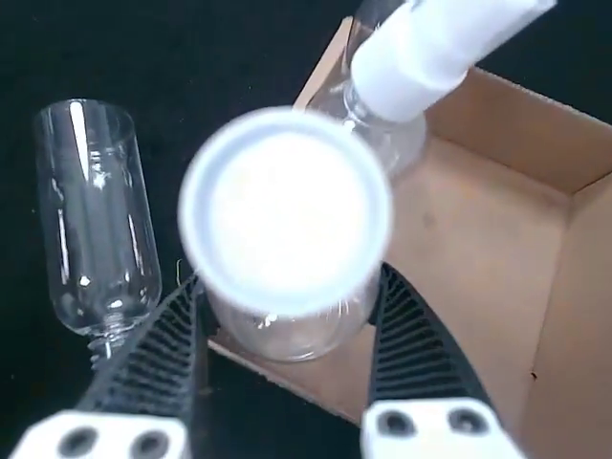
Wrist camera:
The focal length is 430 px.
<question>Along the viewing direction, how far away is pixel (331,258)? Roughly is fine. Say it as you would aloud.</question>
<answer>Eight centimetres.</answer>
<question>How far does pixel (164,39) lie from the point of view of this shot? Roughly is fine. Say it as you would aloud.</question>
<answer>Twenty-five centimetres.</answer>
<question>Pixel (133,364) — depth? Roughly is fine. Say it as you would aloud.</question>
<answer>Nine centimetres.</answer>
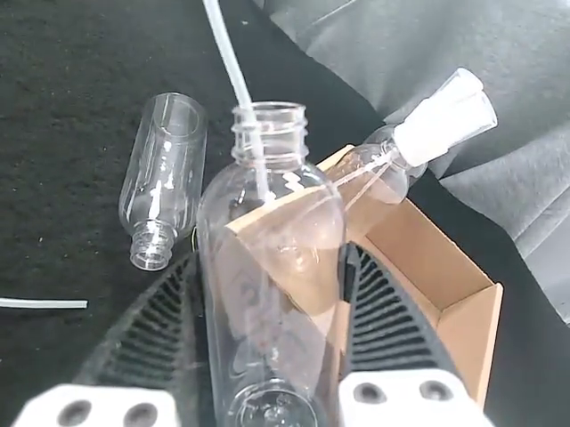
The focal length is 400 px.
<question>Along the viewing direction, how far away is pixel (557,383)? Roughly is fine. Say it as you would aloud.</question>
<answer>Thirty-four centimetres.</answer>
<question>How far does pixel (443,138) lie from the point of view of this shot? Roughly is fine. Say it as you would aloud.</question>
<answer>Nineteen centimetres.</answer>
<question>Pixel (106,87) — depth? Roughly is fine. Say it as you would aloud.</question>
<answer>Twenty-eight centimetres.</answer>
